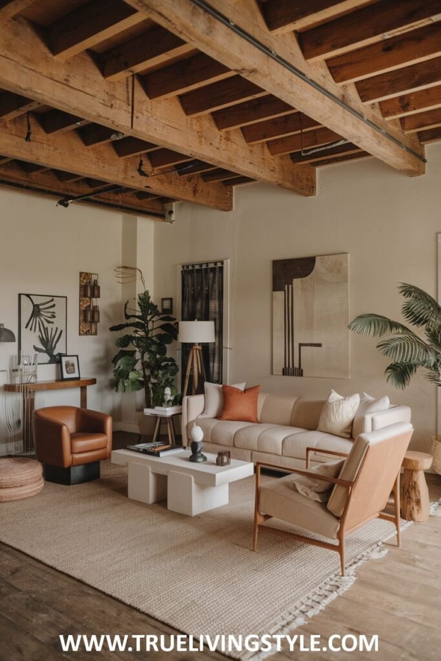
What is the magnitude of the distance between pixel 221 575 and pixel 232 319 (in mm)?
4165

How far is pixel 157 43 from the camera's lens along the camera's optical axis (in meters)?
3.41

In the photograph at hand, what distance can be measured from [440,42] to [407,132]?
1.67m

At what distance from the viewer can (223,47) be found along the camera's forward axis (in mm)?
2955

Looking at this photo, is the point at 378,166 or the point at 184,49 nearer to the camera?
the point at 184,49

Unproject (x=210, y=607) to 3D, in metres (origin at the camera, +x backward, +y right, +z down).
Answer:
(-2.80, -0.05, 1.43)

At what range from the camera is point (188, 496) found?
4.20 meters

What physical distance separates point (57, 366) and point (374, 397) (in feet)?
13.0

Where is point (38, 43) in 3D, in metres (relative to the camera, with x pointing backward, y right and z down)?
(-3.40, -1.14, -1.80)

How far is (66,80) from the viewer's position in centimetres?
358

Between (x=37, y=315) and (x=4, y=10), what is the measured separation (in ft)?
14.0

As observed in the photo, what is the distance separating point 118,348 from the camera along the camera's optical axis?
25.8 ft

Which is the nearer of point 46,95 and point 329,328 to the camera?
point 46,95

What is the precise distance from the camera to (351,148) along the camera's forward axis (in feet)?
18.3

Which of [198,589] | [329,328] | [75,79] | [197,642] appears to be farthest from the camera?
[329,328]

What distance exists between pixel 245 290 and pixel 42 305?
8.45ft

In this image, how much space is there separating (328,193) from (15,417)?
4.50m

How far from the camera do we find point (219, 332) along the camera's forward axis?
711cm

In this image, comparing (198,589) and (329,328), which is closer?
(198,589)

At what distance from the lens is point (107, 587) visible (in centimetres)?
300

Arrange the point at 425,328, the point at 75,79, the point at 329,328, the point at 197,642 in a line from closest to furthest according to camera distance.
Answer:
the point at 197,642 → the point at 75,79 → the point at 425,328 → the point at 329,328

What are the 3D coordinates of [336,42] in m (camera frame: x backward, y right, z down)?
(-3.34, 0.71, -1.77)

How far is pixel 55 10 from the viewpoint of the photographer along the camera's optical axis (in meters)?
3.24
